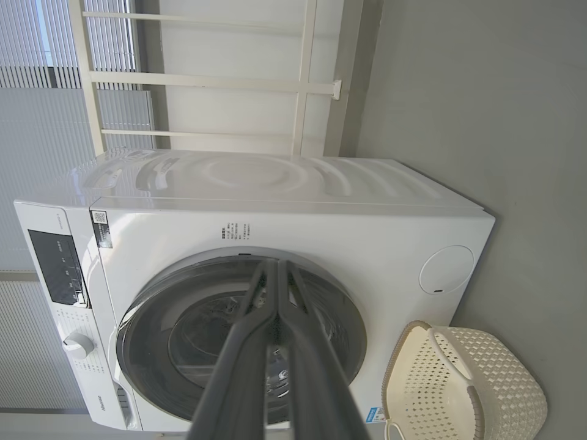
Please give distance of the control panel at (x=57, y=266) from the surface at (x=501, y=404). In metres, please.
0.675 meters

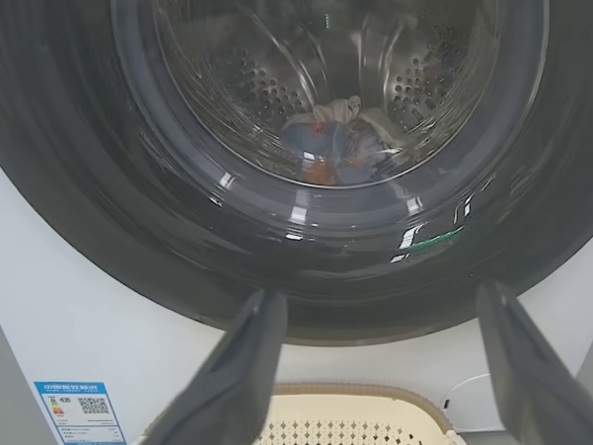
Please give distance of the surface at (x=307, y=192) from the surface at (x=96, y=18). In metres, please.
0.192 meters

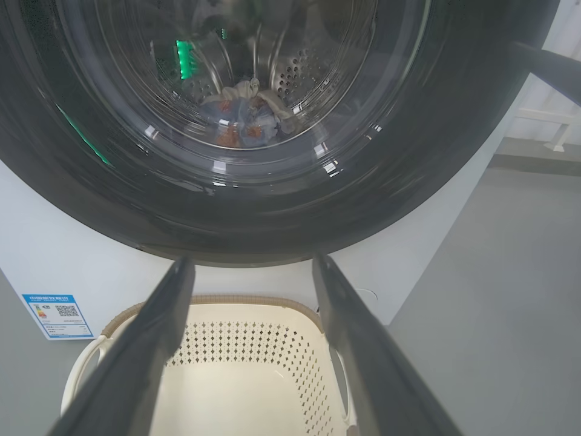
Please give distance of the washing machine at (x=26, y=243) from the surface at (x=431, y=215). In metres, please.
0.484 meters

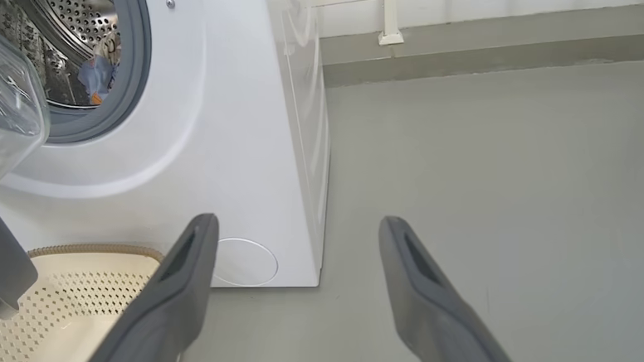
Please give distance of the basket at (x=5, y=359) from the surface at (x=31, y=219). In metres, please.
0.195 meters

